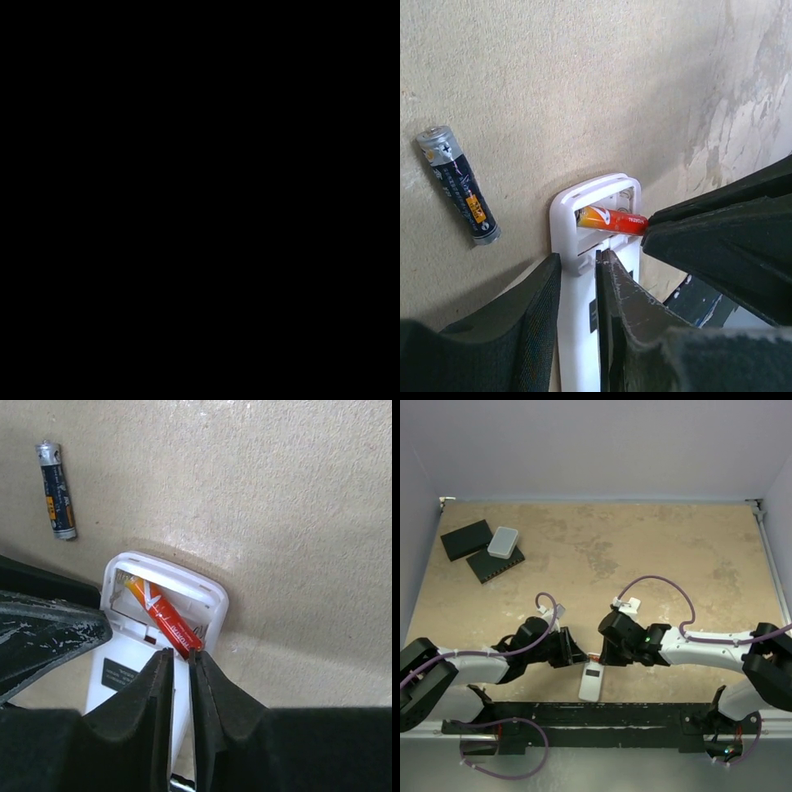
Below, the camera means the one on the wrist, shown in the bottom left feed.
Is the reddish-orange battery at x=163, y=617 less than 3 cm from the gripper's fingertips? Yes.
